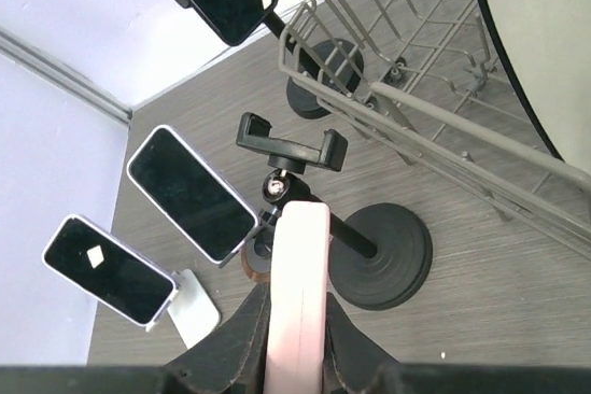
1. Would a person facing the camera need to reach to their left to get the white stand seen at (193, 311)?
1. yes
2. no
2. no
2. Which side, left or right, should the arm veer to deliberately nudge the phone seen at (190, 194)?
1. left
2. right
1. left
